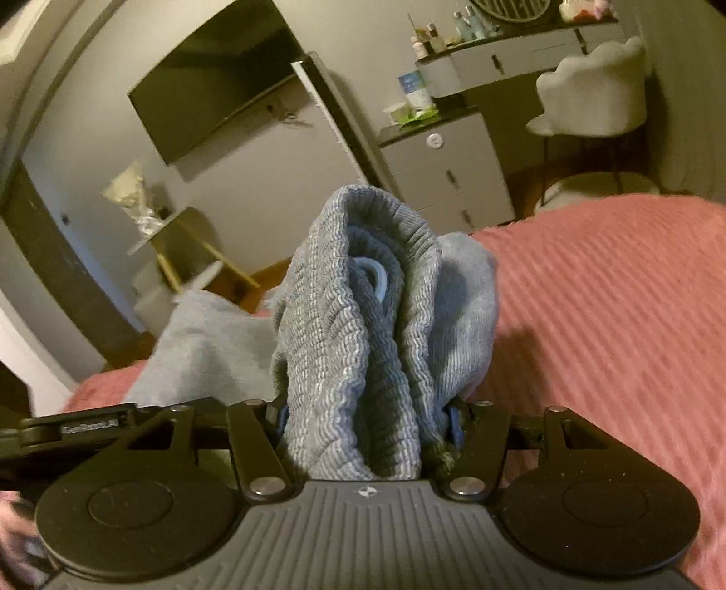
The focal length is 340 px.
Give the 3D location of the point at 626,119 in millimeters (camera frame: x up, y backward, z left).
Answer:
(562, -661, -760)

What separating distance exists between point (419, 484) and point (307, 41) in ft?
5.310

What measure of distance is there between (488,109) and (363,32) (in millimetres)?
636

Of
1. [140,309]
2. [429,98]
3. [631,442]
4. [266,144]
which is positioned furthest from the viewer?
[140,309]

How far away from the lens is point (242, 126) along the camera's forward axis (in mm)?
1458

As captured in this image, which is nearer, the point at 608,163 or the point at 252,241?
the point at 608,163

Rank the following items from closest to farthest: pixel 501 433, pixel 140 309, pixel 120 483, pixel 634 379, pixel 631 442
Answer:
pixel 120 483, pixel 501 433, pixel 631 442, pixel 634 379, pixel 140 309

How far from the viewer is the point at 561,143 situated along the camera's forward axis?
1160mm

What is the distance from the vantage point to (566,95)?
0.699m

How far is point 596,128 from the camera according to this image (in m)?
0.742

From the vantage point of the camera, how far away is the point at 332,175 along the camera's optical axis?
1600 mm

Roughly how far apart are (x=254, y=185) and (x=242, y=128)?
1.094ft

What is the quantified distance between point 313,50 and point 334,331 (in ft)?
5.121

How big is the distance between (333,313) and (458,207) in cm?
121.1

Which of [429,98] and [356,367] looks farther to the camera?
[429,98]

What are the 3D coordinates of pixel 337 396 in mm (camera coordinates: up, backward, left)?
(-22, -80, 8)

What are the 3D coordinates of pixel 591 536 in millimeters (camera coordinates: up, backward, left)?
(-37, -36, -36)

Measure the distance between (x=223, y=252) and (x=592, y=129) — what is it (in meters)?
2.025

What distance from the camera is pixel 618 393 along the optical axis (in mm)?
198

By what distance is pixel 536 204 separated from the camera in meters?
1.303

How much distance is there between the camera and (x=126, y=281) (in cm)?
220.3

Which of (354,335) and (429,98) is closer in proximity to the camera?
(354,335)

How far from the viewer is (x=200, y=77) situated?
47.32 inches
